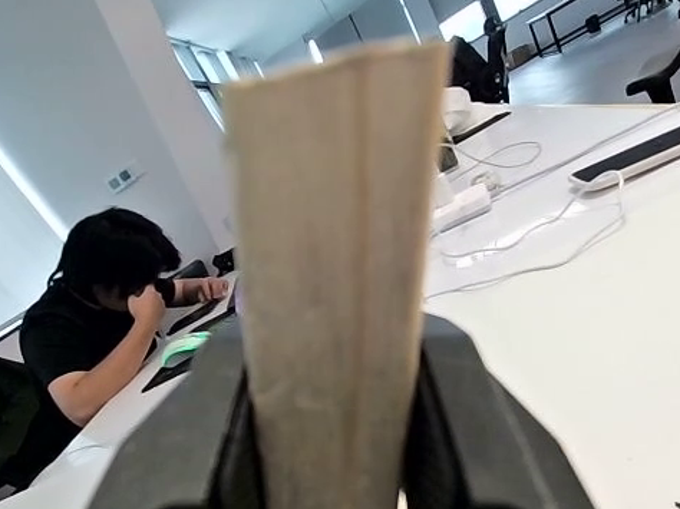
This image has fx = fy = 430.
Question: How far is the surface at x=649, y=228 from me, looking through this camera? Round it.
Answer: 15 inches

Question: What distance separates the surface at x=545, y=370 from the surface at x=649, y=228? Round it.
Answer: 7 inches

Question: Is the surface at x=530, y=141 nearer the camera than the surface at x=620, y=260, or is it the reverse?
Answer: the surface at x=620, y=260

